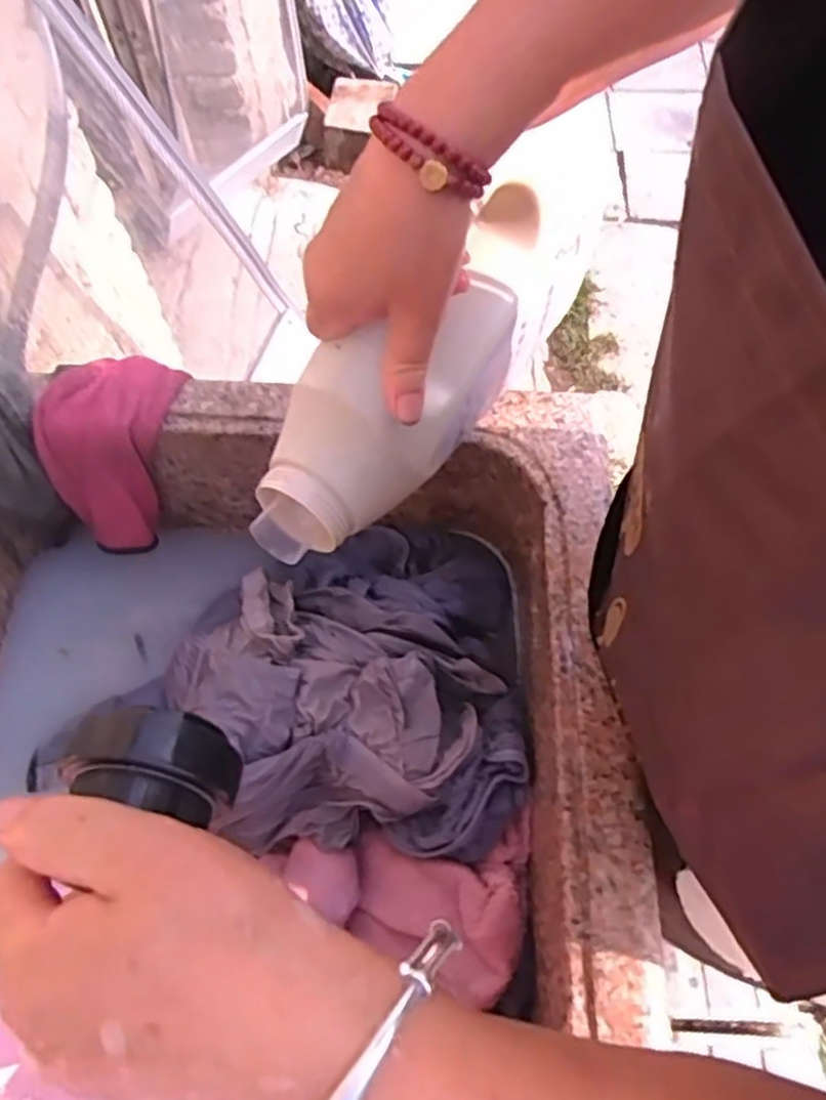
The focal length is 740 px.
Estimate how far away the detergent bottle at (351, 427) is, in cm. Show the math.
Opposite edges: (483, 275), (264, 548)
Physical span ~ 19.6 cm
Span in the image = sqrt((483 - 264)**2 + (548 - 275)**2) = 350 px
Distance = focal length * physical span / span in the image = 740 * 19.6 / 350 = 41.4 cm
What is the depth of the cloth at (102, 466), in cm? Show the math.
Opposite edges: (113, 359), (114, 553)
Physical span ~ 15.9 cm
Span in the image = sqrt((114 - 113)**2 + (553 - 359)**2) = 194 px
Distance = focal length * physical span / span in the image = 740 * 15.9 / 194 = 60.6 cm
